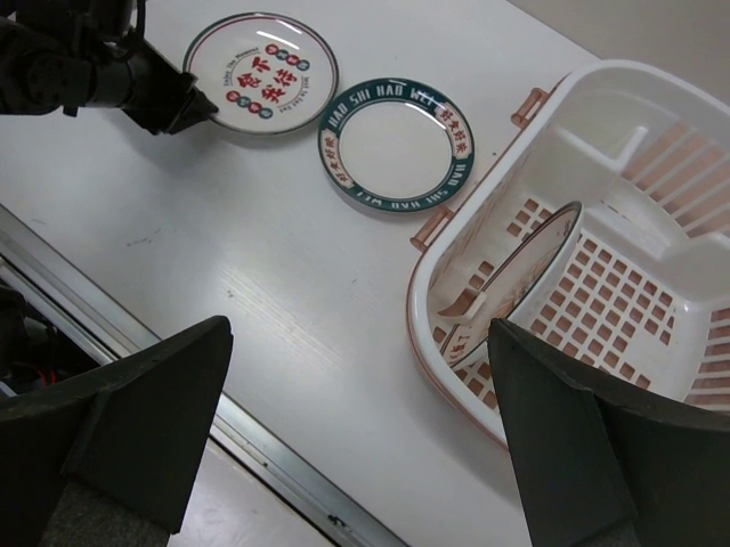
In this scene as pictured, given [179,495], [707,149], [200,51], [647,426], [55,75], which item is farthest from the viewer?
[200,51]

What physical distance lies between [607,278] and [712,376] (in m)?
0.146

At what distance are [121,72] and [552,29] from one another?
0.607 metres

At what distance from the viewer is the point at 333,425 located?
47.2cm

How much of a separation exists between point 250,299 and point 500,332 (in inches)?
16.22

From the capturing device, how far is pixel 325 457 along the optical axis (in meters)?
0.461

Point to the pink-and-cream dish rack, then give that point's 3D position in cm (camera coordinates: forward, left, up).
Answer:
(639,125), at (49.7, -29.6, 16.2)

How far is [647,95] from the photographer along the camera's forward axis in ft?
1.532

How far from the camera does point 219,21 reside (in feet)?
1.988

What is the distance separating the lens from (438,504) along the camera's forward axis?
0.456m

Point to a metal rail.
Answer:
[274, 456]

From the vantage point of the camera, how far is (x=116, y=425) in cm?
8.5

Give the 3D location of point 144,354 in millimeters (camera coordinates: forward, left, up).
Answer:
(106, 55, -20)

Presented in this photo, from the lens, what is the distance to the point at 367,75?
62.2 cm

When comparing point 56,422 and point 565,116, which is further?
point 565,116

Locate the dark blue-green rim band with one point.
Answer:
(395, 145)

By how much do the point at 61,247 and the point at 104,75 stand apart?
23.6 cm

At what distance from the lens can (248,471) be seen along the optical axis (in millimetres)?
450

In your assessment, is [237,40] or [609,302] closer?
[609,302]

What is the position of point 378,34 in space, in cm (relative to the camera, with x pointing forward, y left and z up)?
(64.7, -0.5, 34.3)
